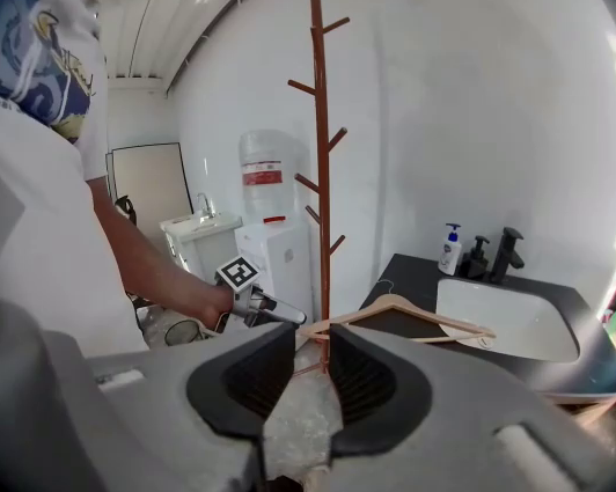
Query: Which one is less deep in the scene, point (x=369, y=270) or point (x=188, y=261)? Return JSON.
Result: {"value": "point (x=369, y=270)"}
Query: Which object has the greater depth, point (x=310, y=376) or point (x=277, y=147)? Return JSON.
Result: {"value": "point (x=310, y=376)"}
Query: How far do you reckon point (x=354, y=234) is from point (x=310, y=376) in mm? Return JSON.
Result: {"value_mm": 865}
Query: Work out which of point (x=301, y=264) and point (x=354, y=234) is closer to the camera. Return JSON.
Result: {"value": "point (x=354, y=234)"}
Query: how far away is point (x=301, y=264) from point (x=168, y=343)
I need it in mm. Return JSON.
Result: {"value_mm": 947}
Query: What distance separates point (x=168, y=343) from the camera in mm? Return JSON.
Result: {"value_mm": 821}
